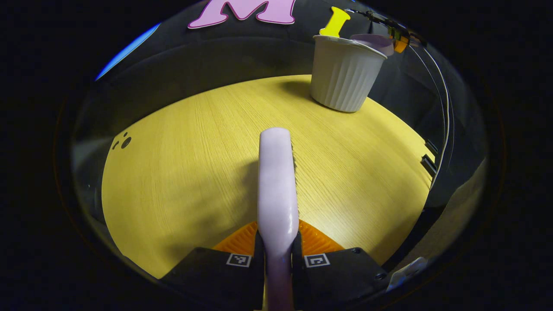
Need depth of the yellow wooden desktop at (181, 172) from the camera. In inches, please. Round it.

7 in

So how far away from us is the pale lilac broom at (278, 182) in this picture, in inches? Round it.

4 in

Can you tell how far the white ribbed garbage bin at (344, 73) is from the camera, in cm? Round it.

21 cm

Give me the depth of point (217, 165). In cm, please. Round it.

19 cm

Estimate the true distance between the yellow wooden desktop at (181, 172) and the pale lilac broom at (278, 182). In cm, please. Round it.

16 cm

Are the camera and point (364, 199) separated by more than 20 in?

nope

